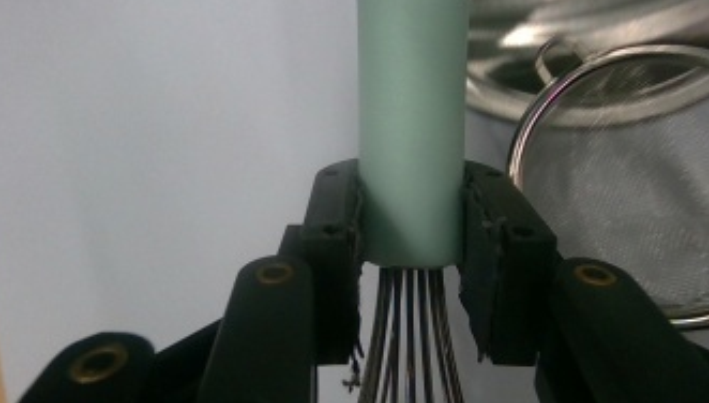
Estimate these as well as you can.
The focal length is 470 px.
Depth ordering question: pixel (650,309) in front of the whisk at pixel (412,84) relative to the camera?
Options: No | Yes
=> Yes
